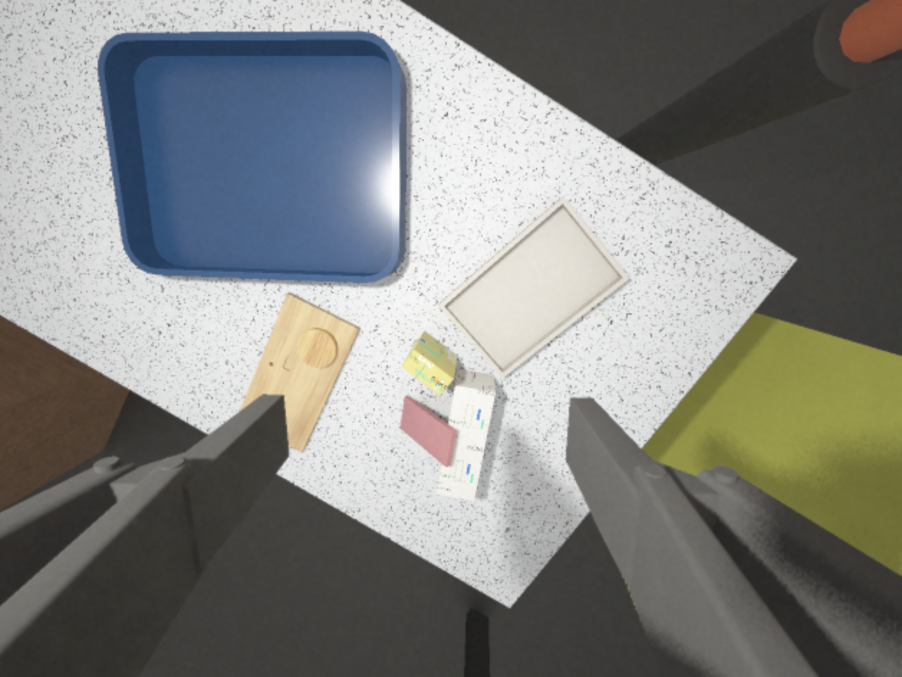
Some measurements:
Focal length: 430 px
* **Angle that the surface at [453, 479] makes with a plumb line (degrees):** 90°
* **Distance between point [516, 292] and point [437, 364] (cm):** 12.7 cm
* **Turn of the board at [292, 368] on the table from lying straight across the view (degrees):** 63°
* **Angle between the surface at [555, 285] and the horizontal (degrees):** 0°
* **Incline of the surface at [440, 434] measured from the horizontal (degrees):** 48°
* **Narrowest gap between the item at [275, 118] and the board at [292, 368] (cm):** 1.9 cm
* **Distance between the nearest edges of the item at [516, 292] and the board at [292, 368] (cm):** 9.9 cm
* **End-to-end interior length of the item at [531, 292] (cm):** 16.4 cm
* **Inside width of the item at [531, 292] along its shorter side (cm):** 10.1 cm
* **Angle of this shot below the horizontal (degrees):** 75°
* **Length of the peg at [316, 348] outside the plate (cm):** 0.9 cm
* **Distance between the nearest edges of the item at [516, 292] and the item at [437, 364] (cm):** 2.5 cm
